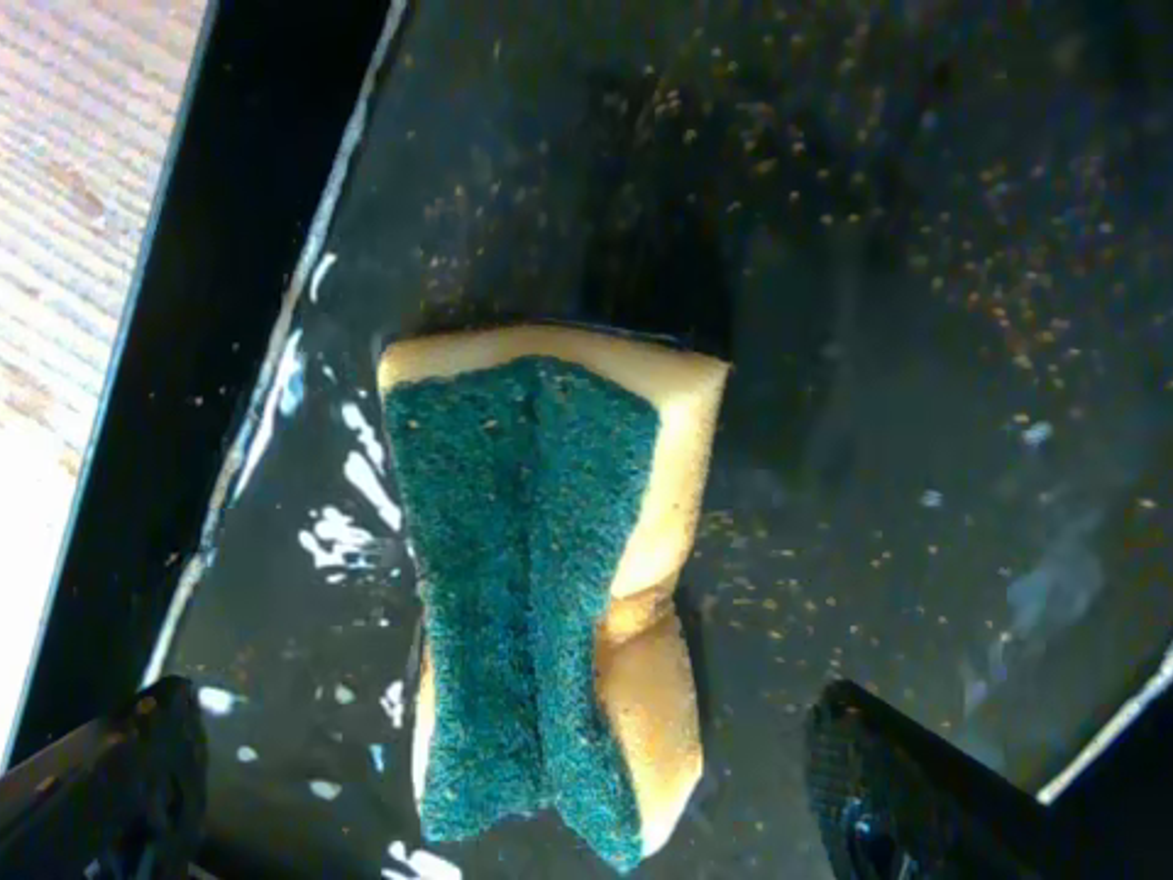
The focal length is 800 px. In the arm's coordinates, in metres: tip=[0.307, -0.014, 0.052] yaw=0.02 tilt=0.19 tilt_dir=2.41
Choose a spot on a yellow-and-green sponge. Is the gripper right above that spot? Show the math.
Yellow-and-green sponge: at (548, 609)
Going straight down, the gripper lands at: (523, 623)
Gap right in the picture ≈ 0.004 m
Gap up in the picture ≈ 0.003 m
Picture right, in the arm's axes = (cos(yaw), sin(yaw)) = (cos(0.02), sin(0.02)) = (1.000, 0.020)
Picture up, in the arm's axes = (-sin(yaw), cos(yaw)) = (-0.020, 1.000)
Move = gap right × picture right + gap up × picture up = 0.004 × (1.000, 0.020) + 0.003 × (-0.020, 1.000) = (0.004, 0.003) m
Goal = tip + move = (0.307, -0.014) + (0.004, 0.003) = (0.311, -0.011) m
Distance to move = √(0.004² + 0.003²) = 0.005 m
Lined up (within 0.02 m)? 0.005 < 0.02, so yes
